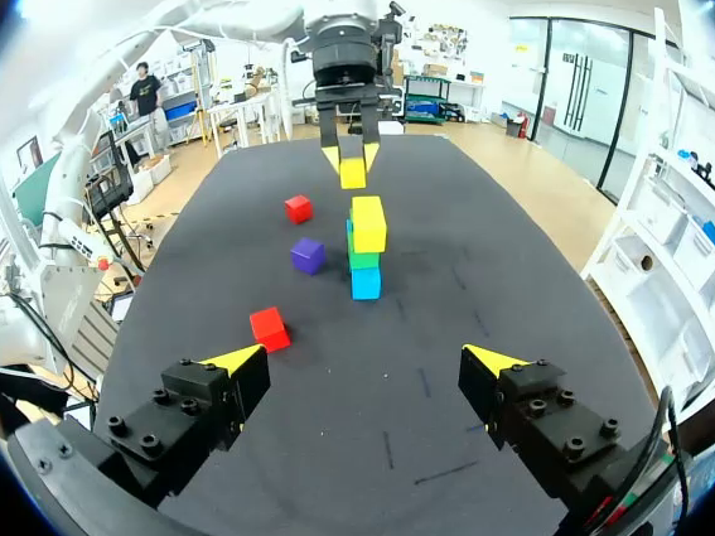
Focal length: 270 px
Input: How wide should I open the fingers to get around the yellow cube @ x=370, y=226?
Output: ~3.1 cm
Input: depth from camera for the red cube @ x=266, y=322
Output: ~23.5 cm
